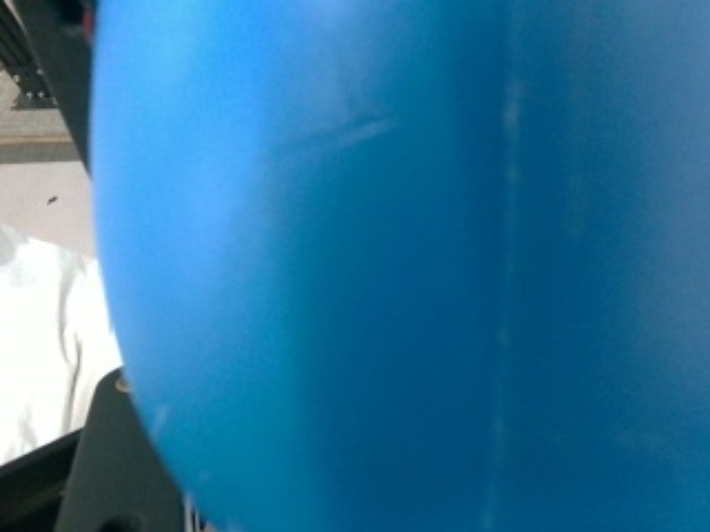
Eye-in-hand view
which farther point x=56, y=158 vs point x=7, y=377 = point x=56, y=158
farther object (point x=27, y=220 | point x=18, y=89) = point x=18, y=89
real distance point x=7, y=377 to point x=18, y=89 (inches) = 58
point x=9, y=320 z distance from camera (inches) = 14
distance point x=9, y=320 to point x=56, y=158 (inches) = 45
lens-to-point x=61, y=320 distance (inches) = 15
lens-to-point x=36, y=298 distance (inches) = 15
